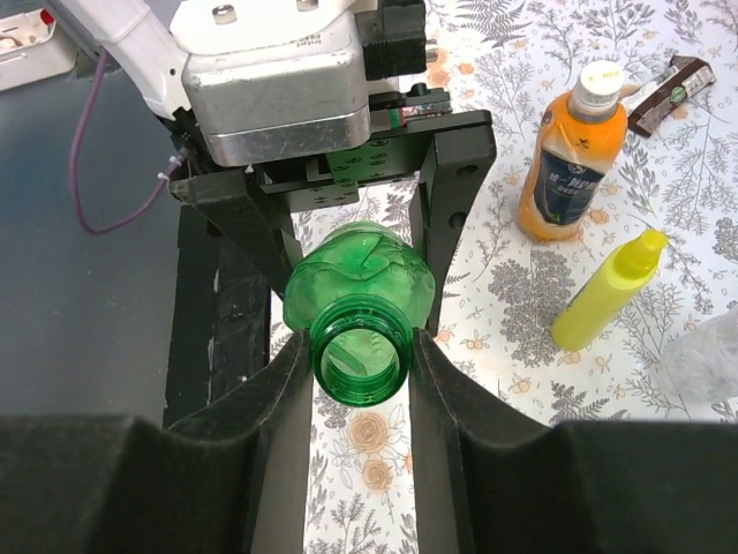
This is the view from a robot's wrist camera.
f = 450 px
Input: In a photo editor, should I drag the white cap at pixel <595, 92> right or left to bring it horizontally closer to the green bottle at pixel <362, 362>?
Output: left
Input: If the wrist rolled 180 degrees so the camera is upside down, would the orange bottle at pixel <585, 121> show up to the right or left of the green bottle at pixel <362, 362>?
Output: left
Input: Which wording, closer to or farther from, turns 'the white cap at pixel <595, 92> is ___ the lens than the green bottle at pixel <362, 362>' into a correct statement?
Output: farther from
Input: Reading the picture as a north-up map, is the green bottle at pixel <362, 362> further south than the white cap at pixel <595, 92>?
Output: yes
Input: Splitting the photo down the middle, which half would be safe to throw away if the white cap at pixel <595, 92> is needed, right or left?
Output: left
Input: If the image were mirrored left to right before planning, on which side, left or right, would the orange bottle at pixel <585, 121> appear?
Output: left
